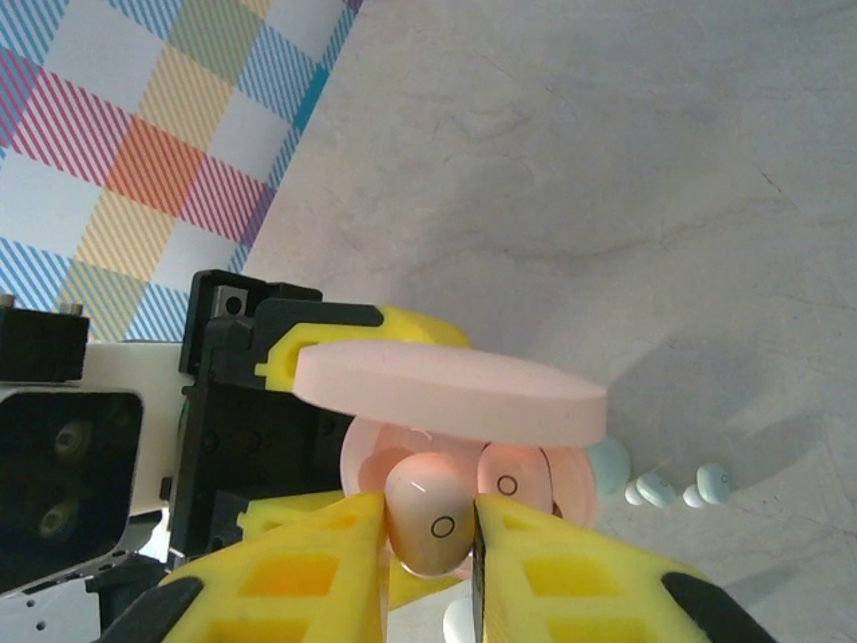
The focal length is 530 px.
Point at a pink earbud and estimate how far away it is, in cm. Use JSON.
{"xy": [430, 498], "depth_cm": 8.3}
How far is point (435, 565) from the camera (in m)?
0.085
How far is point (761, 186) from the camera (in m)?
0.318
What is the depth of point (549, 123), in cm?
42.7
